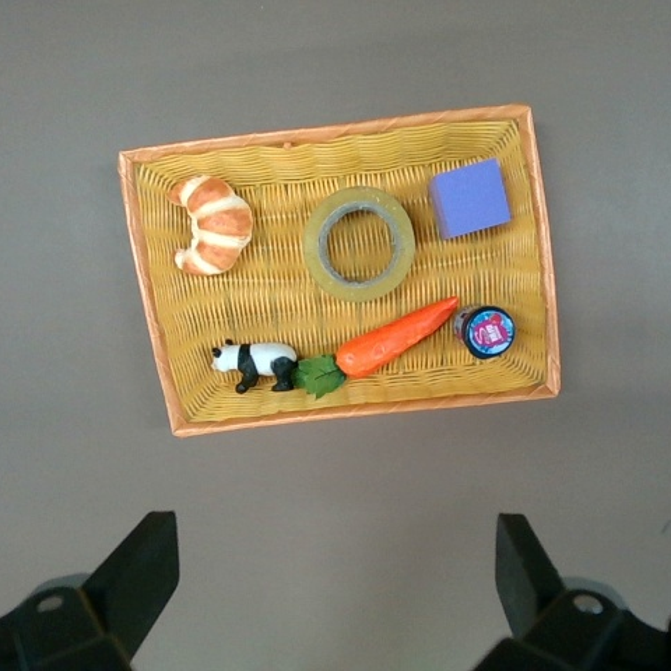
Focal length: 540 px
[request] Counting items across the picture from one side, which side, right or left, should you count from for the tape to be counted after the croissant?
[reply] left
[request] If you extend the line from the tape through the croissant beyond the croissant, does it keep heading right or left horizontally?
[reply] left
